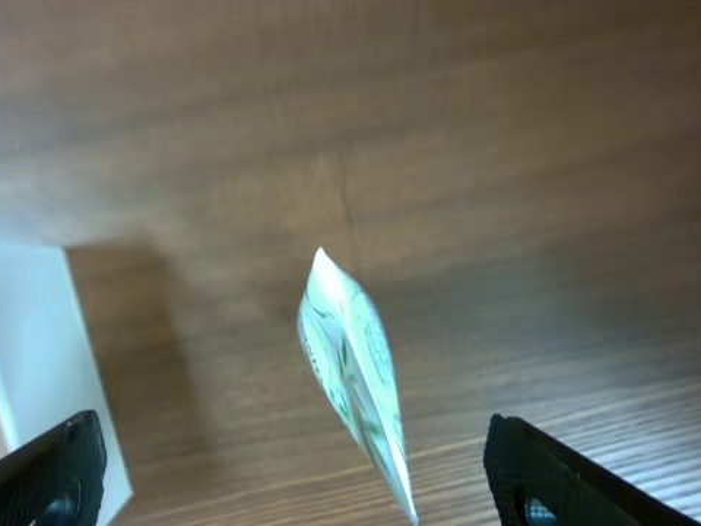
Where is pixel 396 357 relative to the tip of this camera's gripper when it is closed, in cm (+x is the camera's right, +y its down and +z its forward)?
(4.1, 3.2, 24.4)

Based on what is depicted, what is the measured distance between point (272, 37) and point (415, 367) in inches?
10.17

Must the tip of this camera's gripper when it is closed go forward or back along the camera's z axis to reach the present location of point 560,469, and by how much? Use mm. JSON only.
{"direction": "back", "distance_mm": 21}

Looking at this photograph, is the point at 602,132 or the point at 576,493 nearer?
the point at 576,493

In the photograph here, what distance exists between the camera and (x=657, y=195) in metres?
0.357

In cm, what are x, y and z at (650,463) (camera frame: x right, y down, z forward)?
(20.9, 14.1, 35.0)

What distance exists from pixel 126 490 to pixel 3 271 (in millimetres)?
173

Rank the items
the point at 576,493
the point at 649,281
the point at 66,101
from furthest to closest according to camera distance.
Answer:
the point at 649,281 → the point at 66,101 → the point at 576,493

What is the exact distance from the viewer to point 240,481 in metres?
0.328

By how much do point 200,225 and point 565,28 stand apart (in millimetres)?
300

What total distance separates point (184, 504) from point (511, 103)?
1.211 ft

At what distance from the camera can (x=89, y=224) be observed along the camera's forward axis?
324 mm

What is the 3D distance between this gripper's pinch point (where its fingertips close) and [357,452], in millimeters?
260

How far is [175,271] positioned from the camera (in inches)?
12.92

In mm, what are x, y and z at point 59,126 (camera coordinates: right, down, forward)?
(-212, -100, 324)

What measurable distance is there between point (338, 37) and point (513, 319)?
23.8cm

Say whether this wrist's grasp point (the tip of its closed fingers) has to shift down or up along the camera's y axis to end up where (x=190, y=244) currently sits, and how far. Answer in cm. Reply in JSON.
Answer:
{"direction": "up", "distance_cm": 4.8}

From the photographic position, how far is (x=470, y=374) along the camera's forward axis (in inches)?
13.48

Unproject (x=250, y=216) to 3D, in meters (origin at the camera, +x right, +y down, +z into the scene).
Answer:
(-0.072, -0.033, 0.334)

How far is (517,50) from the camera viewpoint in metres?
0.352

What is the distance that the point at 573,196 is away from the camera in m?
0.352

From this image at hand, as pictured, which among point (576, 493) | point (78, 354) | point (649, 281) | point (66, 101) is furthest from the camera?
point (649, 281)

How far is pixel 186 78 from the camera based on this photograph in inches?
13.10

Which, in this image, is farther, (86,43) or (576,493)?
(86,43)

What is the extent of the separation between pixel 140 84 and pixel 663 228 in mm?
389

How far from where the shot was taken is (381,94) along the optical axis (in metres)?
0.344

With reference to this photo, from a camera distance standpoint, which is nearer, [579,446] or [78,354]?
[78,354]
